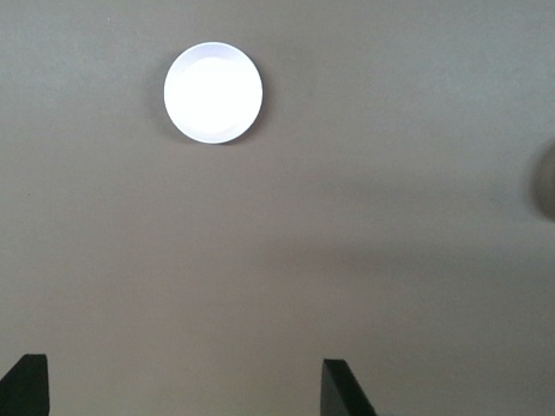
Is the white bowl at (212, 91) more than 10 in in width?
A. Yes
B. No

B

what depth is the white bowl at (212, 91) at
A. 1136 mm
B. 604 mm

B

